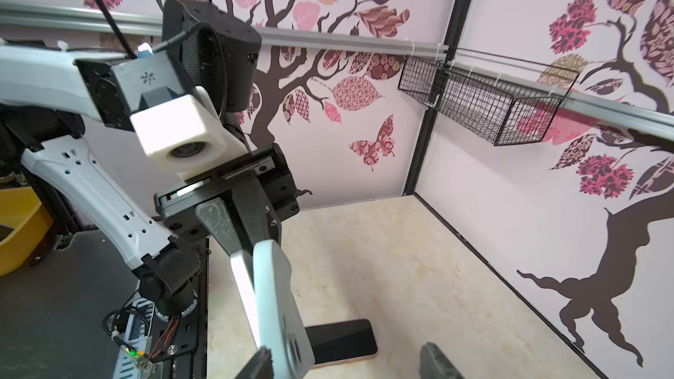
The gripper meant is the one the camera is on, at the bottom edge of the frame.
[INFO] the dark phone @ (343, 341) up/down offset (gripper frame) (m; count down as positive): 0.336
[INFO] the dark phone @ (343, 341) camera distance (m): 0.487
